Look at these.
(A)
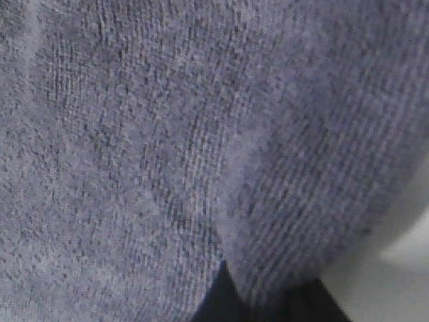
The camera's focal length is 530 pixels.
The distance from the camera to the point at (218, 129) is 12.4 cm.
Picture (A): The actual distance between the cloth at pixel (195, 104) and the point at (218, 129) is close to 0.9 cm.
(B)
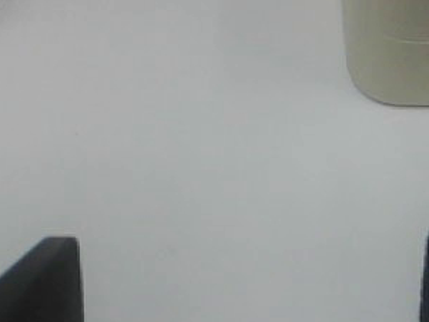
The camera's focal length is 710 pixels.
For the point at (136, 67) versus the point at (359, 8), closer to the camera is the point at (359, 8).
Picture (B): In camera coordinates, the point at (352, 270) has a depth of 37.5 cm.
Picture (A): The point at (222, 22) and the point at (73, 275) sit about 8.9 cm from each other.
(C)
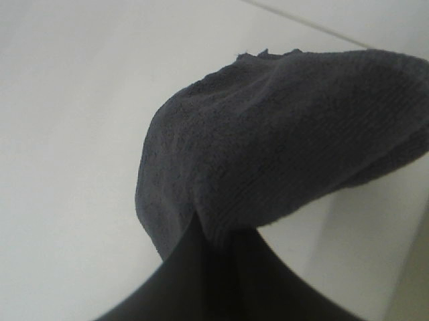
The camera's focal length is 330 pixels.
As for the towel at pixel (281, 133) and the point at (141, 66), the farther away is the point at (141, 66).
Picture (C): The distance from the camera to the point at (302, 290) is 7.1 cm.
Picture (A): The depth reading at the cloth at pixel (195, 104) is 12.7 cm.
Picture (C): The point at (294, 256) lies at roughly 35.3 cm from the camera.
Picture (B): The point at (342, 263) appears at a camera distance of 37.7 cm.
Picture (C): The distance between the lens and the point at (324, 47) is 38.4 cm.
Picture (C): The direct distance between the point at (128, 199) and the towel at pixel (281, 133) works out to 29.3 cm.
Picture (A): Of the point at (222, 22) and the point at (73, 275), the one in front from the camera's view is the point at (222, 22).
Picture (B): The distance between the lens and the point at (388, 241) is 38.3 cm.
